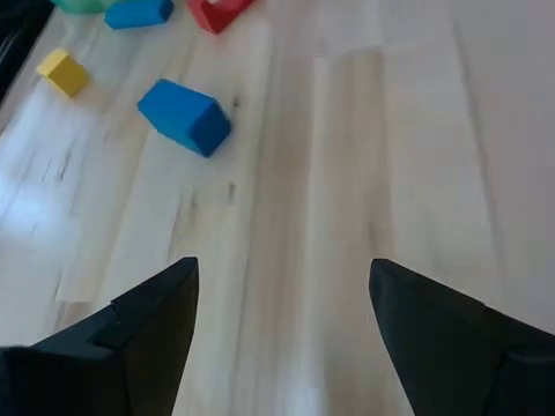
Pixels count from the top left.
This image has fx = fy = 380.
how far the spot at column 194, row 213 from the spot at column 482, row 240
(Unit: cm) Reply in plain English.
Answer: Roughly 15.8 centimeters.
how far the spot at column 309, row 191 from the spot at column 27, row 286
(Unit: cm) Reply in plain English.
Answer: Roughly 20.8 centimeters.
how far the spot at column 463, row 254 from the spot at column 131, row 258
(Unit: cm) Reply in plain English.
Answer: Roughly 18.8 centimeters.
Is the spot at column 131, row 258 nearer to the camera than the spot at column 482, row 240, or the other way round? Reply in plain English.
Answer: That would be the spot at column 482, row 240.
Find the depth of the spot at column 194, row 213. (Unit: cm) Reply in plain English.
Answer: Approximately 23.5 centimeters.
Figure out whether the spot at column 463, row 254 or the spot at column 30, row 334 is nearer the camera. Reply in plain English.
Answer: Closer: the spot at column 463, row 254
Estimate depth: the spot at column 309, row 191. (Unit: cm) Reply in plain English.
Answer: It's 21.7 centimeters away.
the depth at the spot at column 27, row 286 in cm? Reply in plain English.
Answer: Depth: 25.1 centimeters.
